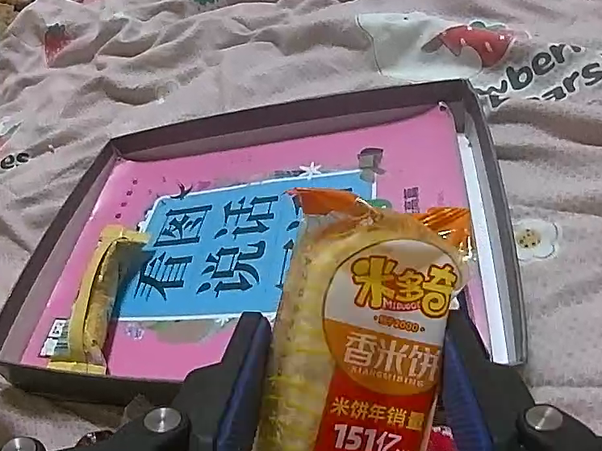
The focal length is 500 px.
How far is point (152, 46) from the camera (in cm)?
57.5
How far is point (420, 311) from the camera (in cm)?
10.6
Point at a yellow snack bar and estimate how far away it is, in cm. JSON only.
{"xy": [116, 252], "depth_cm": 28.5}
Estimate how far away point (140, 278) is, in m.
0.295
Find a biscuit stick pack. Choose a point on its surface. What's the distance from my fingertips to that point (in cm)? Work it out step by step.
Where the fingertips would meet: pixel (358, 333), depth ≈ 12.9 cm
Biscuit stick pack: pixel (371, 281), depth ≈ 10.6 cm
Forward = object depth - fingertip depth = 10.6 - 12.9 = -2.3 cm
Right of the fingertips ≈ 0.3 cm
Down from the fingertips ≈ -1.8 cm
Distance = √(forward² + right² + down²) = √((-2.3)² + 0.3² + (-1.8)²) = 2.9 cm
